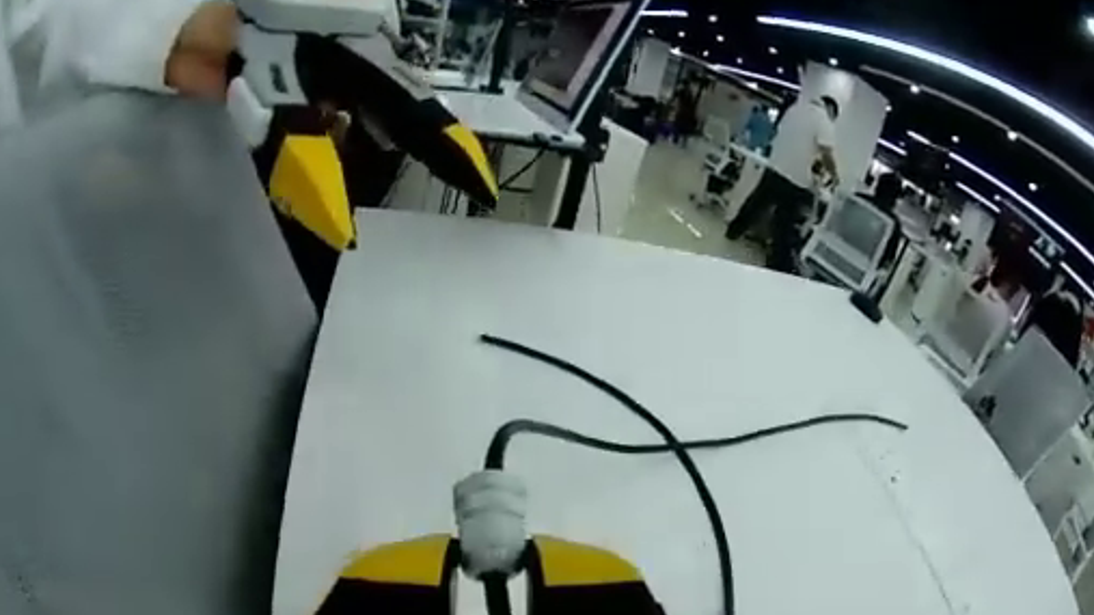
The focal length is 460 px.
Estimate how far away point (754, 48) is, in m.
4.490
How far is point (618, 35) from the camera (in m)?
0.499
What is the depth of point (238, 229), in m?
0.296
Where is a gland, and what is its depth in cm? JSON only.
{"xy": [493, 521], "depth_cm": 11.8}
